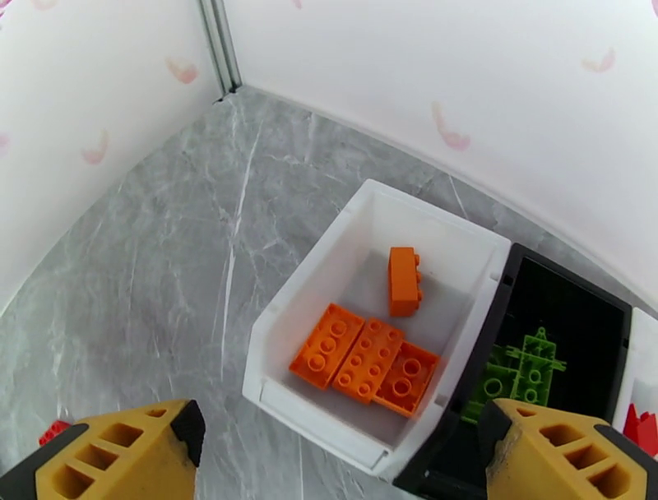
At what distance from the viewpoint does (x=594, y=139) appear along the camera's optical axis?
0.786 feet

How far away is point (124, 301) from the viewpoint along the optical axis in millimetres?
306

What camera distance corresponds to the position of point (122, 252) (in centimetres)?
34.2

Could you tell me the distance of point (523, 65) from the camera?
246mm

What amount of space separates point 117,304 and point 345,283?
0.241m

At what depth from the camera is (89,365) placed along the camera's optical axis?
0.266 meters

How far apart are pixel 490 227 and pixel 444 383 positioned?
0.204 m

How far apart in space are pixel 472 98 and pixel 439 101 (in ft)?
0.140

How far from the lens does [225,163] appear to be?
406 mm

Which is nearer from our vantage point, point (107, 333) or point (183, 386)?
point (183, 386)

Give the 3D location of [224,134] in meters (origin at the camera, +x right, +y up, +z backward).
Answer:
(-0.155, 0.165, -0.442)

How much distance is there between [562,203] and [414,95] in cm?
20.8

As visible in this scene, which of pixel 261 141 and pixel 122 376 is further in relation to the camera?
pixel 261 141

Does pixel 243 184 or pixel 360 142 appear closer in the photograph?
pixel 243 184

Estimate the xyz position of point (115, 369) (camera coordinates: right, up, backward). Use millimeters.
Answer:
(-213, -112, -265)

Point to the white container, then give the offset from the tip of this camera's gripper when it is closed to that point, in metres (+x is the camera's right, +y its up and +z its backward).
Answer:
[300,288], offset (-0.025, 0.027, -0.126)

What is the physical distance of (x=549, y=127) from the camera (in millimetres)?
270

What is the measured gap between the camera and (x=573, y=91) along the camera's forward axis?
22.6 cm
